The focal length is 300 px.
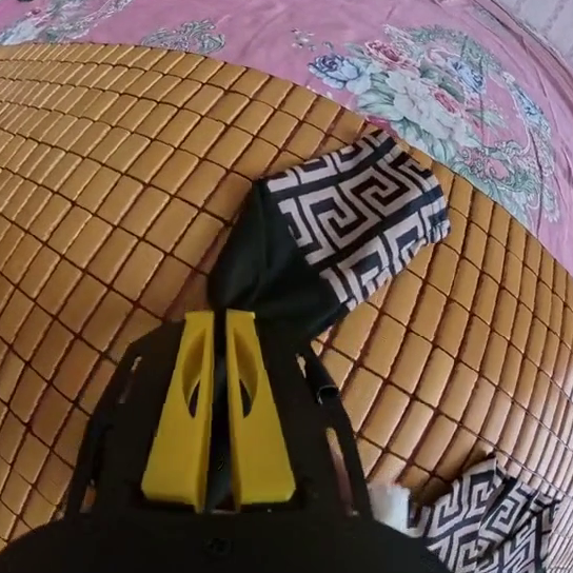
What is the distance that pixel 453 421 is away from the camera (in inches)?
7.15

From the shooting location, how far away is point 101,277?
16.7 centimetres

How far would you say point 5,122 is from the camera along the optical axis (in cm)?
19.4

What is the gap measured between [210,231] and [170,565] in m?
0.18

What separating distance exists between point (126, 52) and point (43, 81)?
0.342 feet

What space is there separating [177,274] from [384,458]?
17.7 cm

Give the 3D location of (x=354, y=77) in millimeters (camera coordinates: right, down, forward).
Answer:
(79, -210, 263)

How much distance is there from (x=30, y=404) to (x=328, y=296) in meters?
0.21

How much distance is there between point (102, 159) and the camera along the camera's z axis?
0.19 meters

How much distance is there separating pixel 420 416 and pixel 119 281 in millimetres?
216

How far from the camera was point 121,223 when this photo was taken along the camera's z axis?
0.18 m

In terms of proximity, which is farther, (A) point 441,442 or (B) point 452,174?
(B) point 452,174

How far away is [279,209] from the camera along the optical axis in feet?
0.64

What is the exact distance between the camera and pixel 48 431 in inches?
5.25

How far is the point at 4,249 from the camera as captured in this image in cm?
16.0

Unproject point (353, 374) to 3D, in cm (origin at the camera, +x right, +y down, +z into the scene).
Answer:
(4.3, 5.3, 17.8)

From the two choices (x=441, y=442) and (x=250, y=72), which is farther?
(x=250, y=72)

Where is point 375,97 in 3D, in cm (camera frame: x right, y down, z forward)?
(9.5, -18.2, 25.8)

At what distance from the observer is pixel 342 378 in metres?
0.18

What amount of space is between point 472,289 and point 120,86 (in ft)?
1.15
